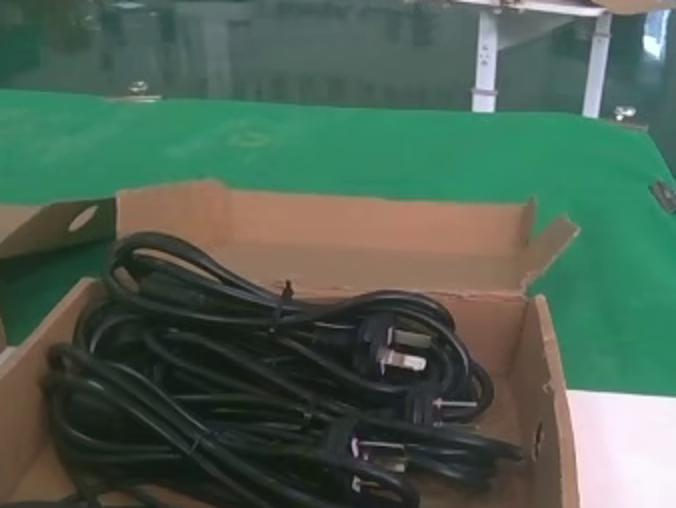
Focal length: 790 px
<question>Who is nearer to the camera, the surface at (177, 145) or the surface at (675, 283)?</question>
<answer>The surface at (675, 283)</answer>
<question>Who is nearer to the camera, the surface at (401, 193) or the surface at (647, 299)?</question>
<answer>The surface at (647, 299)</answer>
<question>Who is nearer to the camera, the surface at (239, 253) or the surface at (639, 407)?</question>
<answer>The surface at (639, 407)</answer>
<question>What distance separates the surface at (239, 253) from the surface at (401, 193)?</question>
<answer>172mm</answer>
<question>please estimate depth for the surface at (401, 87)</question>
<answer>3348mm</answer>
